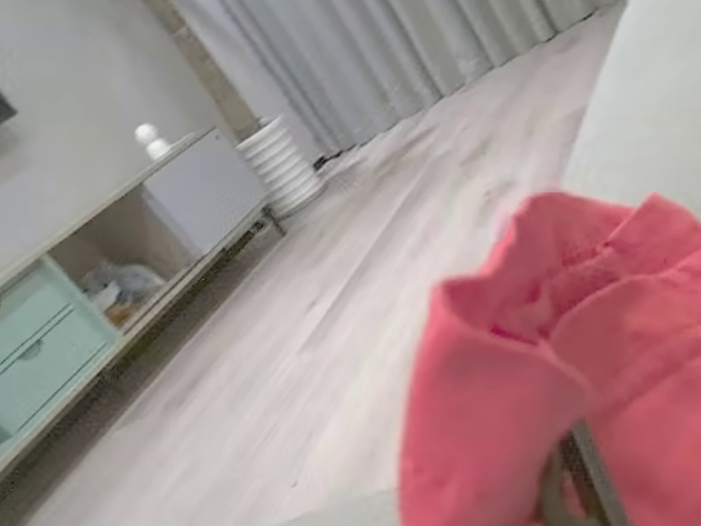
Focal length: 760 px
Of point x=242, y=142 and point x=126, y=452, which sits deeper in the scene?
point x=242, y=142
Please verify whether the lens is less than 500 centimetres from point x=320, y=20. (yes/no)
yes
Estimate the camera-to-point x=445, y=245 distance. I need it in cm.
~191 centimetres
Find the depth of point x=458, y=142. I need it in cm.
~281 centimetres
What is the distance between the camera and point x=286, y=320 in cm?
~217 centimetres
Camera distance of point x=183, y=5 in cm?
~375 centimetres
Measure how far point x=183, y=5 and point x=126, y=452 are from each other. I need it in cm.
~236 centimetres
